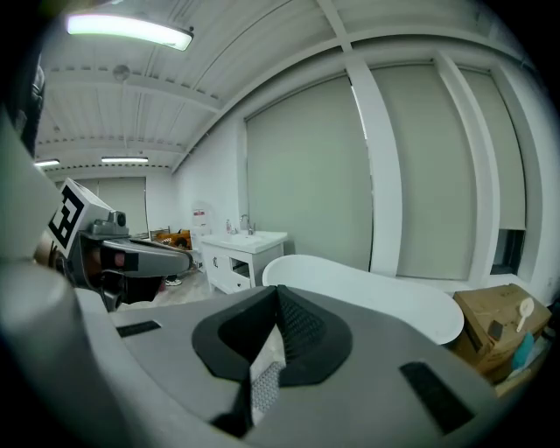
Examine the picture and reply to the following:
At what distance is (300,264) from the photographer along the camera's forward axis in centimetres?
110.5

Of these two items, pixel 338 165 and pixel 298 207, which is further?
pixel 298 207

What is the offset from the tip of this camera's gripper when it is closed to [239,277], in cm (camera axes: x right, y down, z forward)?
(-37.8, 46.2, 102.8)

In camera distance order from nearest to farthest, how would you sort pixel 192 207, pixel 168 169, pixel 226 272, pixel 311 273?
pixel 311 273, pixel 226 272, pixel 192 207, pixel 168 169

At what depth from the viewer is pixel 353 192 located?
108.3 cm

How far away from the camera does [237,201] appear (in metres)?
1.77

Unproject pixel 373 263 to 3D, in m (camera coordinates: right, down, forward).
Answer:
(0.755, 0.343, 0.929)

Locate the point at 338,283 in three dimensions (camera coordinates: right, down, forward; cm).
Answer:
(47.1, 51.2, 98.2)

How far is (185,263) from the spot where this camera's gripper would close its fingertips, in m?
0.12

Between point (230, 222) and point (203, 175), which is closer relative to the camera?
point (230, 222)

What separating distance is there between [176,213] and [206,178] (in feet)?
8.88

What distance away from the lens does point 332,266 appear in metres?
1.05

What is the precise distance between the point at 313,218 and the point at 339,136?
853 mm

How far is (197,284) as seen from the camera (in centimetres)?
171.7

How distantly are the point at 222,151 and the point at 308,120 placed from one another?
142.5 centimetres

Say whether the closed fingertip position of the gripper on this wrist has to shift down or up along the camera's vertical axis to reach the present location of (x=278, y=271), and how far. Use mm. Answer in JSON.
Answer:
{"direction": "down", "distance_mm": 317}

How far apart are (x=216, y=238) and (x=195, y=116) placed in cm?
227.4

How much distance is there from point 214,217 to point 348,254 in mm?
2114

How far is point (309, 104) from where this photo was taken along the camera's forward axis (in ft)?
3.84

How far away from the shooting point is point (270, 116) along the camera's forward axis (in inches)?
58.08

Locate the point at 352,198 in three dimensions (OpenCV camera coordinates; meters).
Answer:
(0.637, -0.214, 1.091)

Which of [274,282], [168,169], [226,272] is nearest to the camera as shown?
[274,282]

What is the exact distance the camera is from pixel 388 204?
81.8 cm

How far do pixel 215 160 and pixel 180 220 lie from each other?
2688 mm

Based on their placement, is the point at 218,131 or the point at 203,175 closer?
the point at 218,131

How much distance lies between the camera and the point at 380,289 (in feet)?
2.62

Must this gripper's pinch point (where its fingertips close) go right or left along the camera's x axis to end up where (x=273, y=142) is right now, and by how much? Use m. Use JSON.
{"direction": "left", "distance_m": 0.089}
